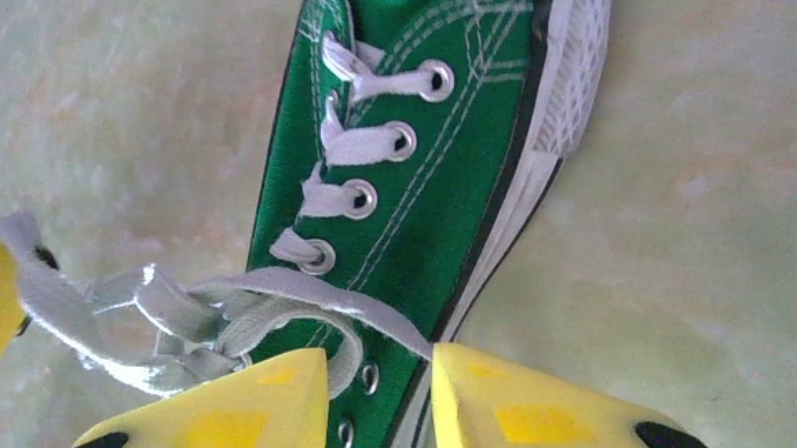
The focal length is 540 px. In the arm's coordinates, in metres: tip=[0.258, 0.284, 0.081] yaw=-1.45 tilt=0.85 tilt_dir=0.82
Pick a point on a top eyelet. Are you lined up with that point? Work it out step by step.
Top eyelet: pixel (441, 72)
Going straight down, the gripper lands at: (526, 327)
Error right in the picture ≈ -0.001 m
Error up in the picture ≈ 0.062 m
Picture right, in the arm's axes = (cos(yaw), sin(yaw)) = (cos(-1.45), sin(-1.45)) = (0.121, -0.993)
Picture up, in the arm's axes = (-sin(yaw), cos(yaw)) = (0.993, 0.121)
Move = error right × picture right + error up × picture up = -0.001 × (0.121, -0.993) + 0.062 × (0.993, 0.121) = (0.061, 0.008) m
Target = tip + move = (0.258, 0.284) + (0.061, 0.008) = (0.319, 0.292) m
Distance to move = √(0.061² + 0.008²) = 0.062 m
Lined up (within 0.02 m)? 0.062 ≥ 0.02, so no
